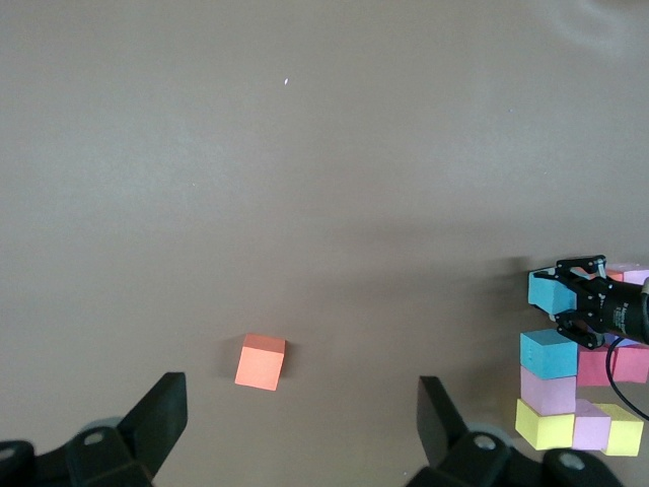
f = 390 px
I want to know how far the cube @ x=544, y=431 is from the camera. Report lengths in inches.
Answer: About 25.2 in.
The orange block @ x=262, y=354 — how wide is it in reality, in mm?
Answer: 60 mm or so.
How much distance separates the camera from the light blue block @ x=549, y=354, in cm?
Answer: Roughly 62.5 cm from the viewpoint.
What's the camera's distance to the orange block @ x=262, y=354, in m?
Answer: 0.582 m, roughly.
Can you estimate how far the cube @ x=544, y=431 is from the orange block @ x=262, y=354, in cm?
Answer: roughly 47.9 cm
